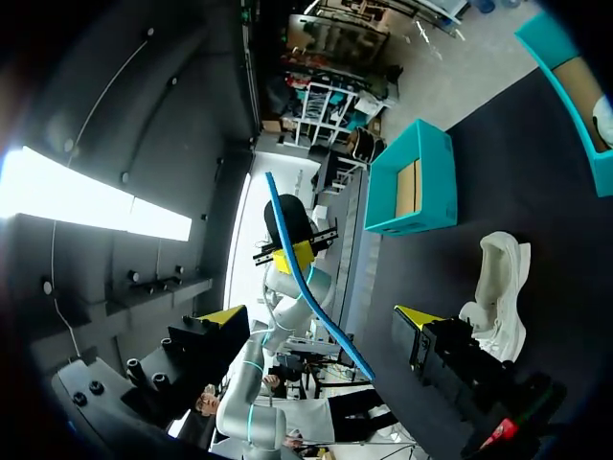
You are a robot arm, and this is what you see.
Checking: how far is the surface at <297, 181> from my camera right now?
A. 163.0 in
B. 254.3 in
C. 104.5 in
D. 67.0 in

A

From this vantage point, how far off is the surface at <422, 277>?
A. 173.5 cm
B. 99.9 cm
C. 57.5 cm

C

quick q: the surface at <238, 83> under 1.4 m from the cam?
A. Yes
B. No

B

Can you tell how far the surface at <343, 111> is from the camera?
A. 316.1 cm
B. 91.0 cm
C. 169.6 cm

A

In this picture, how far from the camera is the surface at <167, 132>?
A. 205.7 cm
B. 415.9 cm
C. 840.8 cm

A

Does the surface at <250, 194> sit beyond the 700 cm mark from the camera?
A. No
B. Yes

A

